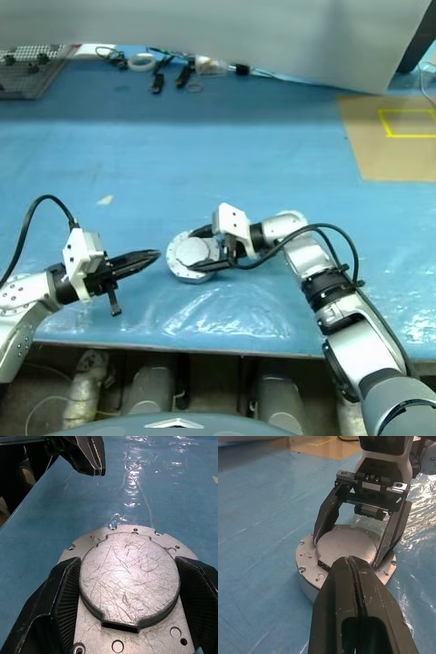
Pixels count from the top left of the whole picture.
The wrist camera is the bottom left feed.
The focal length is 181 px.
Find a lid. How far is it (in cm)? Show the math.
Pixel: (128, 577)
Edge pixels: (96, 545), (161, 618)
Size in pixels = sqrt((161 - 96)^2 + (618 - 545)^2) = 98 px
True size ≈ 5.1 cm
Distance = focal length * true size / size in pixels = 181 * 5.1 / 98 = 9.4 cm
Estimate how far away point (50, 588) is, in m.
0.07
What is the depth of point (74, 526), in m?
0.19
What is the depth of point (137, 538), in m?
0.11
